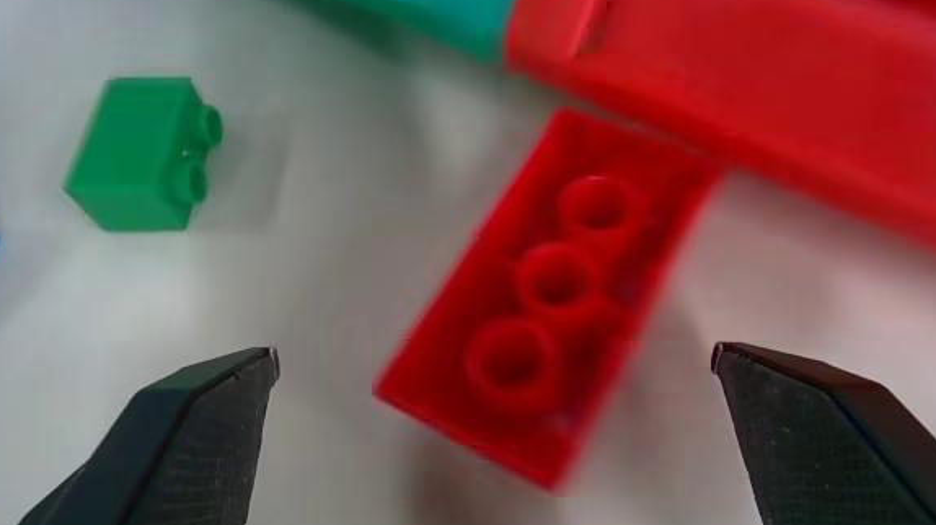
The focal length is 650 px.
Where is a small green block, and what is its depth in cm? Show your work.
Position in the image: (137, 176)
Edges: (118, 231), (181, 76)
Size in pixels = √((181 - 118)² + (231 - 76)²) = 167 px
Physical size ≈ 3.8 cm
Depth = focal length × physical size / size in pixels = 650 × 3.8 / 167 = 14.8 cm
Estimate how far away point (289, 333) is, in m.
0.132
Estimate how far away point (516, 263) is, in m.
0.114
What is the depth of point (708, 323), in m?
0.117
